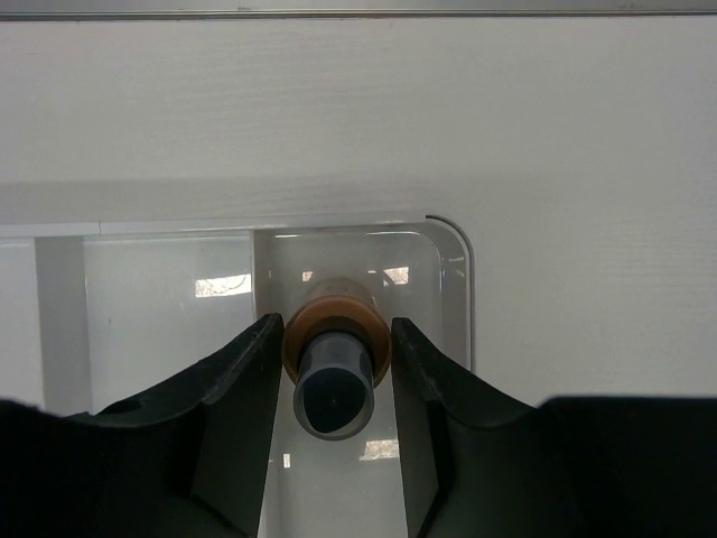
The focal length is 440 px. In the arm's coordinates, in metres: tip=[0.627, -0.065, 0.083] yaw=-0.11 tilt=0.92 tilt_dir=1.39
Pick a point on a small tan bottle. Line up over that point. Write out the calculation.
Small tan bottle: pixel (336, 312)
Going straight down, the gripper lands at: (338, 326)
Offset right in the picture ≈ -0.002 m
Offset up in the picture ≈ 0.006 m
Picture right, in the arm's axes = (cos(yaw), sin(yaw)) = (cos(-0.11), sin(-0.11)) = (0.994, -0.110)
Picture up, in the arm's axes = (-sin(yaw), cos(yaw)) = (0.110, 0.994)
Move = offset right × picture right + offset up × picture up = -0.002 × (0.994, -0.110) + 0.006 × (0.110, 0.994) = (-0.001, 0.006) m
New position = tip + move = (0.627, -0.065) + (-0.001, 0.006) = (0.626, -0.059) m
Length of the move = √((-0.001)² + 0.006²) = 0.006 m
Lined up already (within 0.02 m)? 0.006 < 0.02, so yes
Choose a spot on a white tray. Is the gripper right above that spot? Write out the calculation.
White tray: pixel (453, 241)
Going straight down, the gripper lands at: (338, 326)
Offset right in the picture ≈ 0.054 m
Offset up in the picture ≈ 0.034 m
Picture right, in the arm's axes = (cos(yaw), sin(yaw)) = (cos(-0.11), sin(-0.11)) = (0.994, -0.110)
Picture up, in the arm's axes = (-sin(yaw), cos(yaw)) = (0.110, 0.994)
Move = offset right × picture right + offset up × picture up = 0.054 × (0.994, -0.110) + 0.034 × (0.110, 0.994) = (0.057, 0.028) m
New position = tip + move = (0.627, -0.065) + (0.057, 0.028) = (0.684, -0.037) m
Length of the move = √(0.057² + 0.028²) = 0.064 m
Lined up (within 0.02 m)? 0.064 ≥ 0.02, so no
